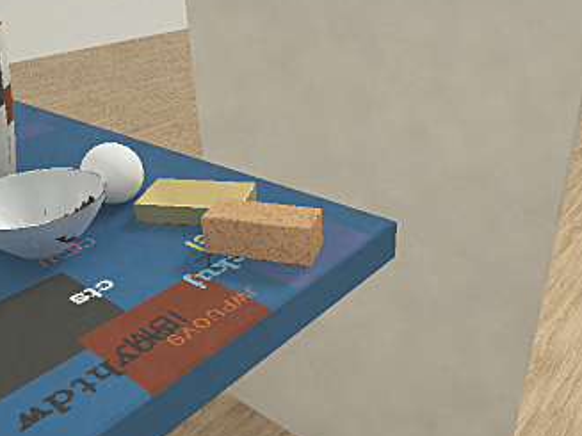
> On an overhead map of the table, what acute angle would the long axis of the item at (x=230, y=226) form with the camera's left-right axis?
17 deg
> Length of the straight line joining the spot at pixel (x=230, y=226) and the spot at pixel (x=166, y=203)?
0.07 m
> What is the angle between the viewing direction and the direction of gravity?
63 deg
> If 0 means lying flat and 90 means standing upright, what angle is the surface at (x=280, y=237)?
90 deg
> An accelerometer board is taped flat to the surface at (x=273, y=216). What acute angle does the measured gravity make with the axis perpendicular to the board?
2 deg
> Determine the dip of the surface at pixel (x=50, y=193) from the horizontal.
53 deg
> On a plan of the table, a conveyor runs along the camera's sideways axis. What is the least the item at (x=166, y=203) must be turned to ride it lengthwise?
11 deg
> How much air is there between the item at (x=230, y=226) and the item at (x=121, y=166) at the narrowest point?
0.08 m
